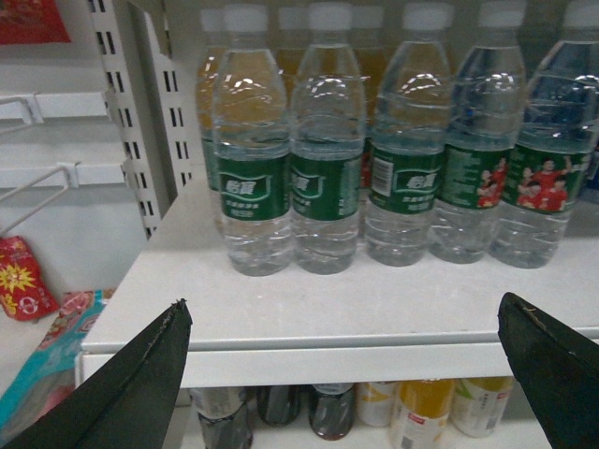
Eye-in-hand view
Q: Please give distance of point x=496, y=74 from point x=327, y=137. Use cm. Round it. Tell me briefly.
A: A string stretched from point x=496, y=74 to point x=327, y=137 would measure 14 centimeters.
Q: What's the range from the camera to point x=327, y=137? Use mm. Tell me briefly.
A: Looking through the camera, point x=327, y=137 is about 298 millimeters away.
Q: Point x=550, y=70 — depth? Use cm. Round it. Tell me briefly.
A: Point x=550, y=70 has a depth from the camera of 30 centimeters.
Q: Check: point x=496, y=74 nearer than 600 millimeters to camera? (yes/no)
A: yes
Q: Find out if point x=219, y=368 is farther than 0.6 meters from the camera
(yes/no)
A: no
